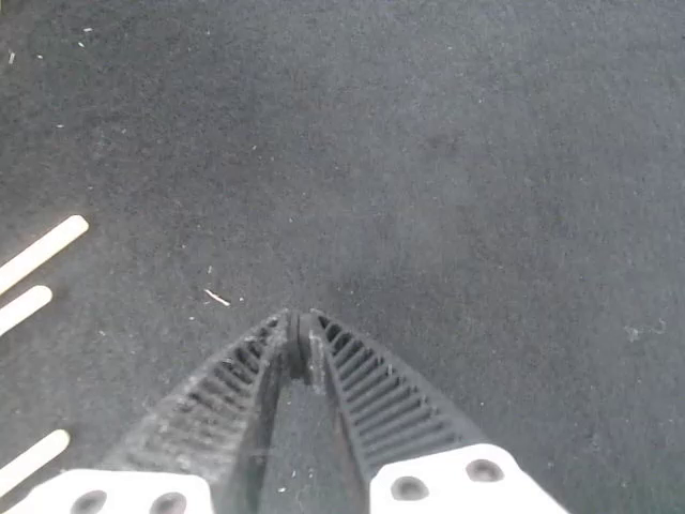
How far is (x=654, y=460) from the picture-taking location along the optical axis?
15.9 centimetres

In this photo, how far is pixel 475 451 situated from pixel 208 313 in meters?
0.09

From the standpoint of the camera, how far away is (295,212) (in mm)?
154

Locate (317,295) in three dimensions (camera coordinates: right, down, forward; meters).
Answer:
(-0.006, 0.014, 0.151)

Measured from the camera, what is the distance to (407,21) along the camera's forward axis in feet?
0.56

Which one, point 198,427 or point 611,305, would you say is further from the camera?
point 611,305

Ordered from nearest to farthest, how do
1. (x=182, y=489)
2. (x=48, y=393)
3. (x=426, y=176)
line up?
(x=182, y=489), (x=48, y=393), (x=426, y=176)

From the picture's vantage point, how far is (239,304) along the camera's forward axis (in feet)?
0.48

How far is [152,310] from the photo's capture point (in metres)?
0.14

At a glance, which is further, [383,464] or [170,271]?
[170,271]

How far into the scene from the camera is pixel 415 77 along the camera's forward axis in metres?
0.17

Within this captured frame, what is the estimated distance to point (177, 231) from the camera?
0.15 m

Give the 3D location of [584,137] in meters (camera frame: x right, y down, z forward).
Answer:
(0.087, -0.040, 0.172)

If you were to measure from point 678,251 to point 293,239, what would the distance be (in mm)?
134

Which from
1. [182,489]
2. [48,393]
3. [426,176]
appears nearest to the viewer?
[182,489]

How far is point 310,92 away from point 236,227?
0.05 meters

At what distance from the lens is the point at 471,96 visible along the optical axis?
169 mm

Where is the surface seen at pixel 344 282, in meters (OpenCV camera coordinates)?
(0.002, 0.010, 0.153)

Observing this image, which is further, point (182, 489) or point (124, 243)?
point (124, 243)

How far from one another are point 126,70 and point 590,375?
178 mm

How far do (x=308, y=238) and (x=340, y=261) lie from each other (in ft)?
0.04

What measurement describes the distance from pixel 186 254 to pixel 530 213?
113 millimetres

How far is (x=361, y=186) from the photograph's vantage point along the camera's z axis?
0.519ft
